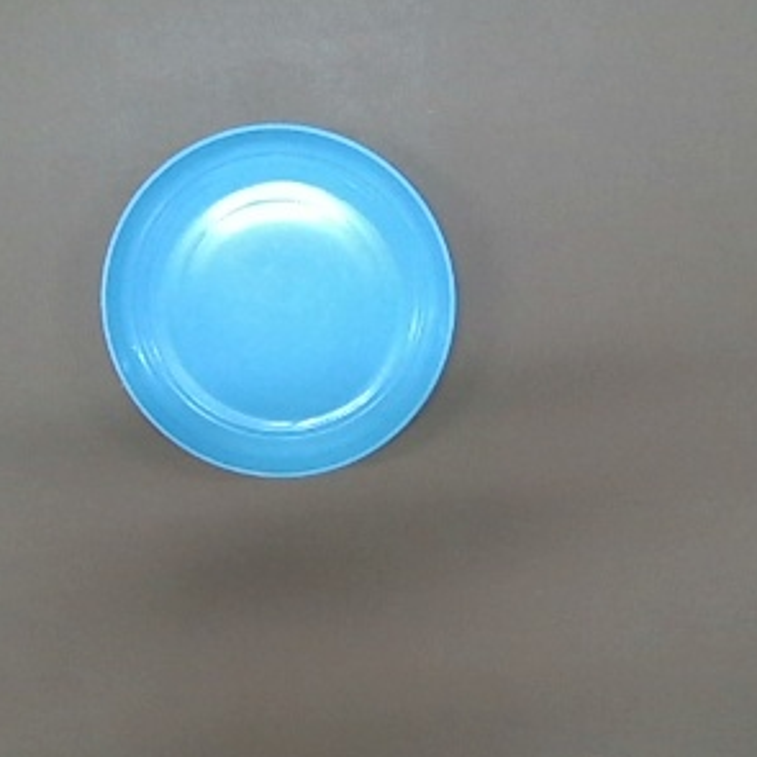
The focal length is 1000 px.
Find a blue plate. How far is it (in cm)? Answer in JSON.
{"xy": [280, 275], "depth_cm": 57.1}
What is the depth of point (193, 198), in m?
0.556
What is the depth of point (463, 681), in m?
0.636
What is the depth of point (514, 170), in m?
0.570
